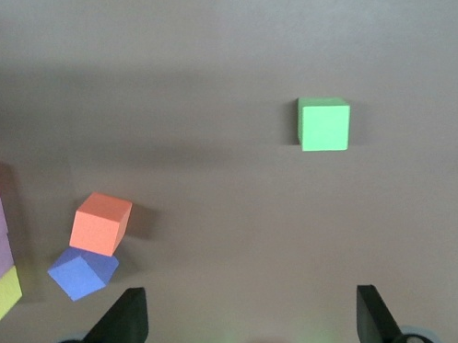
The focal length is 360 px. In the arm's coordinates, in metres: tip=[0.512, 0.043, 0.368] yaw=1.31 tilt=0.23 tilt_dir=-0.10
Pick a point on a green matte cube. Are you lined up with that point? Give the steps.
Green matte cube: at (324, 116)
Going straight down, the gripper lands at: (256, 115)
Gap right in the picture ≈ 0.089 m
Gap up in the picture ≈ 0.009 m
Picture right, in the arm's axes = (cos(yaw), sin(yaw)) = (cos(1.31), sin(1.31)) = (0.258, 0.966)
Picture up, in the arm's axes = (-sin(yaw), cos(yaw)) = (-0.966, 0.258)
Move = gap right × picture right + gap up × picture up = 0.089 × (0.258, 0.966) + 0.009 × (-0.966, 0.258) = (0.014, 0.088) m
Goal = tip + move = (0.512, 0.043) + (0.014, 0.088) = (0.526, 0.131) m
Distance to move = √(0.014² + 0.088²) = 0.089 m
Lined up (within 0.02 m)? 0.089 ≥ 0.02, so no
